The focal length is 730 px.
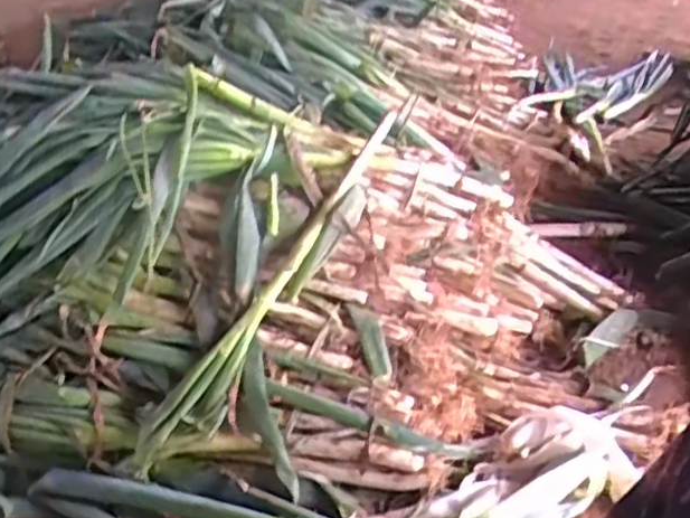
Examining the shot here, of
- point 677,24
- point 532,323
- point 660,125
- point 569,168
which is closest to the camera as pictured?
point 532,323

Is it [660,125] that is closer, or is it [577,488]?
[577,488]

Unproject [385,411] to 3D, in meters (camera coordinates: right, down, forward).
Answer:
(0.057, 0.215, 1.033)

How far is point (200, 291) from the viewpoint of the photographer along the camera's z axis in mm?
1120

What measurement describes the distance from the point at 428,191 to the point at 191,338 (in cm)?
47.9

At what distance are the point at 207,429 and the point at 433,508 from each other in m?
0.324

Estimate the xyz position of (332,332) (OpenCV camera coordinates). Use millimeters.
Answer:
(-19, 112, 1109)

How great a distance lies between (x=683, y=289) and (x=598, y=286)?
0.518 feet

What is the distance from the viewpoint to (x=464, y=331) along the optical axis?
3.908 ft

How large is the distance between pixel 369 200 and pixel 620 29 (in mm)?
1801

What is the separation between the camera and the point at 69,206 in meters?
1.151

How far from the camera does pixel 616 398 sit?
115.3 centimetres

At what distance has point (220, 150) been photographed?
1160 mm

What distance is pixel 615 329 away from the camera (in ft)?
4.126

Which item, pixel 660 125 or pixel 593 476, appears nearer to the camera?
pixel 593 476

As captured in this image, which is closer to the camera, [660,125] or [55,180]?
[55,180]

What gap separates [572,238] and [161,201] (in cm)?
88.2

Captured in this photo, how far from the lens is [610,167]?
1816mm

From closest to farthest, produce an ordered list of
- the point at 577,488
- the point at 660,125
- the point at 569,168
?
1. the point at 577,488
2. the point at 569,168
3. the point at 660,125

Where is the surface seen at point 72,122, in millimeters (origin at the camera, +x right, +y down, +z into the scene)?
(-429, -214, 1146)

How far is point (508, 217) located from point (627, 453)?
499 mm

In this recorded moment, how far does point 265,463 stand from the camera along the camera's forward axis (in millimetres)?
1021

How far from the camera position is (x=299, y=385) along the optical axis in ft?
3.502
